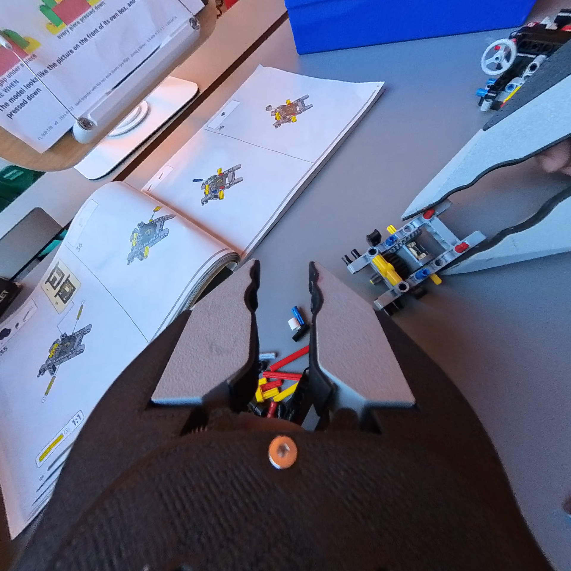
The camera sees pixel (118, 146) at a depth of 36.2cm.
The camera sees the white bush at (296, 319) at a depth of 18.6cm.
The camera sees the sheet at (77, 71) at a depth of 25.1cm.
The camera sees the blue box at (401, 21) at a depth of 28.7cm.
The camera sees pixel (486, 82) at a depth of 23.7cm.
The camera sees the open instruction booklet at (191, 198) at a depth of 27.4cm.
